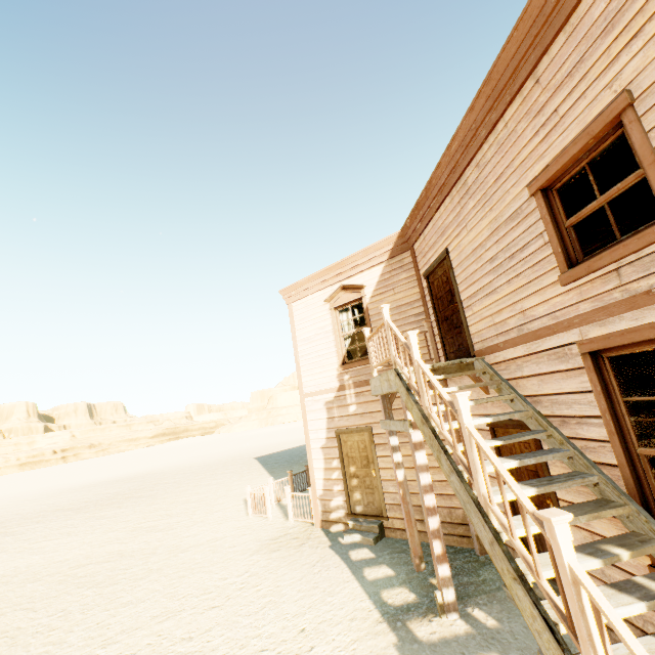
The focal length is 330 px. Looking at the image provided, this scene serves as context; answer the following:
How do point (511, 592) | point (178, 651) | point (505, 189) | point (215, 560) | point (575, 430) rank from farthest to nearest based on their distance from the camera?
point (215, 560)
point (178, 651)
point (505, 189)
point (575, 430)
point (511, 592)

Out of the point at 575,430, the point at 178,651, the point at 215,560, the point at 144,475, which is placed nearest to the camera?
the point at 575,430

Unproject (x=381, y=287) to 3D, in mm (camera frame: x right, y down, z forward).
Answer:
(1398, -1052, 8523)

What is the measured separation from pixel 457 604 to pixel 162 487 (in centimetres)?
2035

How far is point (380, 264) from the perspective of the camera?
8.61 metres

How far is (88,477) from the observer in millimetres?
34344

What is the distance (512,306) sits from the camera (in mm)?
4742

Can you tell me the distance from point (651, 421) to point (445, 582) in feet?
25.6

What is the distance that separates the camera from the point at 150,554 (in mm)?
9117

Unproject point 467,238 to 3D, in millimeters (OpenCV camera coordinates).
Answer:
(2409, -1527, 5648)

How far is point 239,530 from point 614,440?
32.6 feet

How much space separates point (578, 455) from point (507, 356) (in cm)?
163

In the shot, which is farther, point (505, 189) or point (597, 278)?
point (505, 189)

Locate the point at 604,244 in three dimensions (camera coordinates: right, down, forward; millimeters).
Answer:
(8196, -2469, 9695)

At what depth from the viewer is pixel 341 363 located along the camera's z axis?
9094 mm

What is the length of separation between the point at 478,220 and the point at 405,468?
5588 millimetres

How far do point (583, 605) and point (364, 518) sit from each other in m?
6.70

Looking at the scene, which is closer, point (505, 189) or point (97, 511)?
point (505, 189)

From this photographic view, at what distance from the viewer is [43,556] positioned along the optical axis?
1044 cm

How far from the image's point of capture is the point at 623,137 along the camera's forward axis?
3170mm

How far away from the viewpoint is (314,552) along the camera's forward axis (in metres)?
7.59

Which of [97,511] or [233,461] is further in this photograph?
[233,461]

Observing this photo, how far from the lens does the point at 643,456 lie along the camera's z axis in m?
3.28
